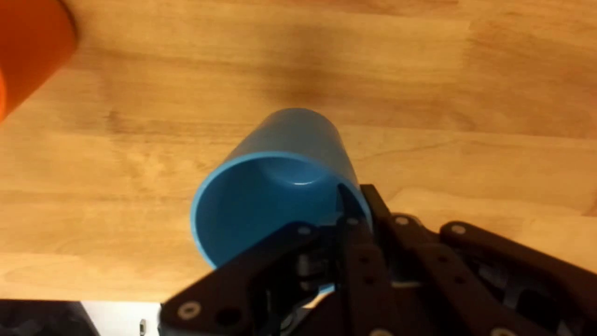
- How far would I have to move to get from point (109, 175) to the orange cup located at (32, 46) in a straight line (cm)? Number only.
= 12.2
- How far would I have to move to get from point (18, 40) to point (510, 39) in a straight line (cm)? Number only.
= 27.6
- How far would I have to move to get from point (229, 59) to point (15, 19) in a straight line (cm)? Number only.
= 10.9
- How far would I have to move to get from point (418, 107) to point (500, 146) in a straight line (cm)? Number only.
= 7.6
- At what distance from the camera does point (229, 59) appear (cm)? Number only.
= 22.5
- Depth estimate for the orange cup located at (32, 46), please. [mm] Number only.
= 177
